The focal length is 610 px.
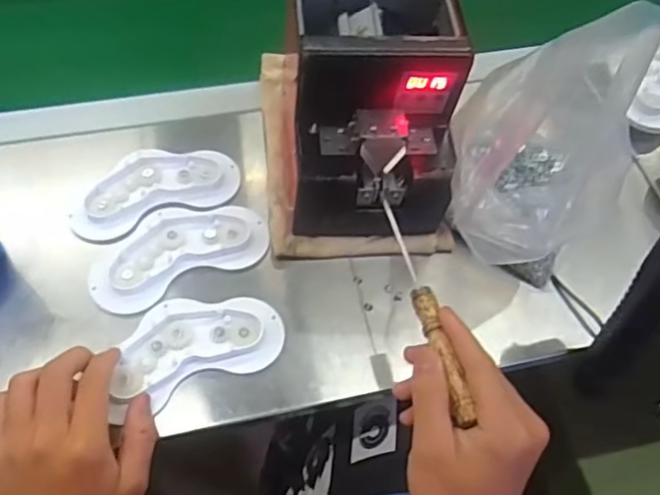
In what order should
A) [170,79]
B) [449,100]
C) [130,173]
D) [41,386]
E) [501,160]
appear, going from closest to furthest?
[41,386] < [501,160] < [449,100] < [130,173] < [170,79]

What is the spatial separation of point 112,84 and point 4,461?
1.654 ft

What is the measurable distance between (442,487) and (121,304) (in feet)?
0.909

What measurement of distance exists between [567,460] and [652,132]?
392 millimetres

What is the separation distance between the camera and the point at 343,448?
0.512m

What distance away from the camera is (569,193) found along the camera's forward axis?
453 mm

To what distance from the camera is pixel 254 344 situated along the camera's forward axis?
45.5cm

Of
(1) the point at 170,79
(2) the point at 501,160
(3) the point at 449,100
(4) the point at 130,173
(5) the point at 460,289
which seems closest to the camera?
(2) the point at 501,160

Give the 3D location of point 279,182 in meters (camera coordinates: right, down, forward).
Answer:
(-0.046, -0.057, 0.535)

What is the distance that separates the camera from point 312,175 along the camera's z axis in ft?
1.484

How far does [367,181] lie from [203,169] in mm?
161

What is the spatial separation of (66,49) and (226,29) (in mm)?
193

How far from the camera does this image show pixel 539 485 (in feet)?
2.586

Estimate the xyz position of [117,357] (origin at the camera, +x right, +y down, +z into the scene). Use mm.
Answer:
(-156, 81, 431)

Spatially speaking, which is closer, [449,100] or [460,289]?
[449,100]

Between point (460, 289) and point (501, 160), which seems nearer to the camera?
point (501, 160)

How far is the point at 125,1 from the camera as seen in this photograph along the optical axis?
72.1 cm

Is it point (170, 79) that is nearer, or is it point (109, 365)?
point (109, 365)

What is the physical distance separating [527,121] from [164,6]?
0.501 m

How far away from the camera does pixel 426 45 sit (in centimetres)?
44.3

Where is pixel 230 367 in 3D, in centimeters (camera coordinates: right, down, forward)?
(-7.6, 9.1, 44.8)

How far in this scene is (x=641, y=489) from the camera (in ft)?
2.420

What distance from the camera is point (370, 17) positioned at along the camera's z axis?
0.472m
